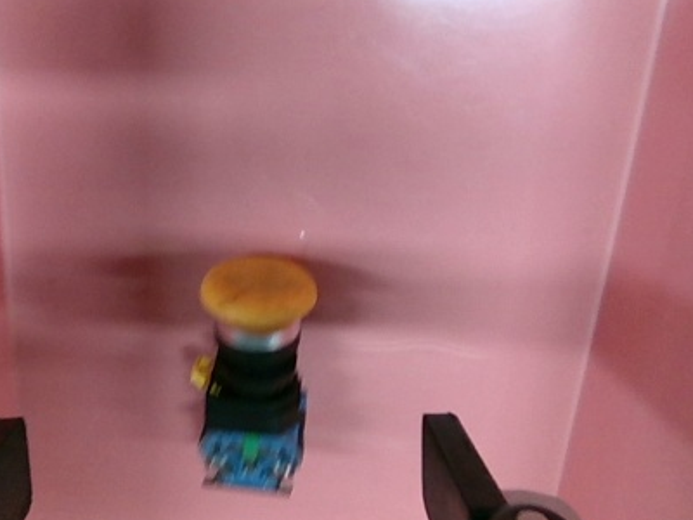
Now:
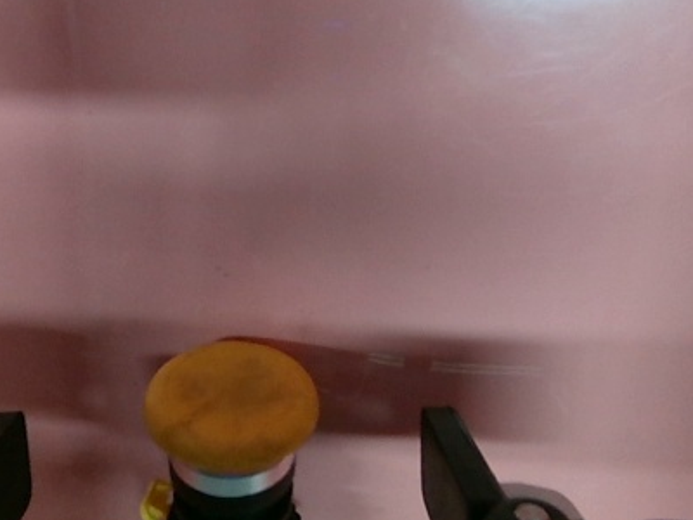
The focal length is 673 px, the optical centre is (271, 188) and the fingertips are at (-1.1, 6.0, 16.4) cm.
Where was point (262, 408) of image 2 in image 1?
[280, 291]
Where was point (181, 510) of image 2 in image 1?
[222, 366]
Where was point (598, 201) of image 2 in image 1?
[500, 160]
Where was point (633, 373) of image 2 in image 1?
[524, 278]
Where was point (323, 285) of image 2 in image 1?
[318, 216]
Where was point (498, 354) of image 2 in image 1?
[436, 265]
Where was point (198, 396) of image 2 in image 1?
[238, 284]
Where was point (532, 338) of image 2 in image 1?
[458, 254]
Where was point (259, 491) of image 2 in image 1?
[277, 349]
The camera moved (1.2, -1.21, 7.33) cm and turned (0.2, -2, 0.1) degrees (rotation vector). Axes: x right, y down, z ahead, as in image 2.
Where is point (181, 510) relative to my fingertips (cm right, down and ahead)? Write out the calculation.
Same point in image 1: (222, 366)
Lens distortion: small
With the camera's turn undone = (222, 366) rotated by (-0.2, 2, -0.1) degrees = (246, 368)
Shift in y = 368 − 510 = -142 px
Pixels from centre = 368 − 188 = 180 px
Depth = (focal length × move down − pixels from centre × move ahead) ÷ shift = (673 × (-1.21) − 180 × 7.33) ÷ (-142) = (-814.33 − 1319.4) ÷ (-142) = -2133.73 ÷ (-142) = 15.0 cm
Right of the camera = (x − centre x) × depth ÷ focal length = (181 − 271) × 15.0 ÷ 673 = -2.0 cm
Down from the camera = (y − centre y) × depth ÷ focal length = (510 − 188) × 15.0 ÷ 673 = 7.2 cm
From the fingertips = (right, down, depth) − fingertips = (-2.0, 7.2, 15.0) − (-1.1, 6.0, 16.4) = (-0.9, 1.2, -1.4) cm
Between the fingers? maybe
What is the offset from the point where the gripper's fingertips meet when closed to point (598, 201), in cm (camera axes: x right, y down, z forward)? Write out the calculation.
Same point in image 1: (500, 160)
Lens distortion: small
With the camera's turn undone = (500, 160) rotated by (-0.2, 2, -0.1) degrees = (526, 162)
Shift in x = 526 − 598 = -72 px
Pixels from centre = 526 − 271 = 255 px
Depth = (focal length × move right − pixels from centre × move ahead) ÷ shift = (673 × 1.2 − 255 × 7.33) ÷ (-72) = (807.6 − 1869.15) ÷ (-72) = -1061.55 ÷ (-72) = 14.7 cm
Right of the camera = (x − centre x) × depth ÷ focal length = (598 − 271) × 14.7 ÷ 673 = 7.1 cm
Down from the camera = (y − centre y) × depth ÷ focal length = (201 − 188) × 14.7 ÷ 673 = 0.3 cm
From the fingertips = (right, down, depth) − fingertips = (7.1, 0.3, 14.7) − (-1.1, 6.0, 16.4) = (8.2, -5.7, -1.7) cm
Between the fingers? no
